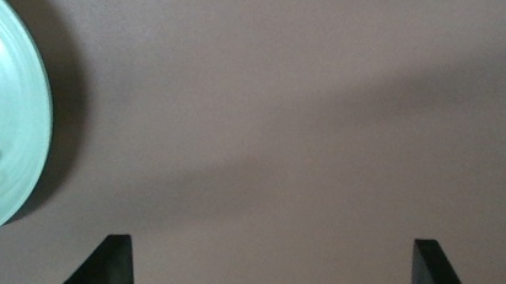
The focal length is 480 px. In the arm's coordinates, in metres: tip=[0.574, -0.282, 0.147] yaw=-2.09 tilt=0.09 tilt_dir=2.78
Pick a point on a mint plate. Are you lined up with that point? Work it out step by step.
Mint plate: at (19, 91)
Where the gripper would land: (284, 135)
Offset right in the image ≈ -0.166 m
Offset up in the image ≈ 0.035 m
Image right, in the arm's axes = (cos(yaw), sin(yaw)) = (cos(-2.09), sin(-2.09)) = (-0.496, -0.868)
Image up, in the arm's axes = (-sin(yaw), cos(yaw)) = (0.868, -0.496)
Move = offset right * image right + offset up * image up = -0.166 * (-0.496, -0.868) + 0.035 * (0.868, -0.496) = (0.113, 0.127) m
Goal = tip + move = (0.574, -0.282) + (0.113, 0.127) = (0.687, -0.155) m
Distance to move = sqrt(0.113^2 + 0.127^2) = 0.170 m
Lined up (within 0.02 m)? 0.170 >= 0.02, so no
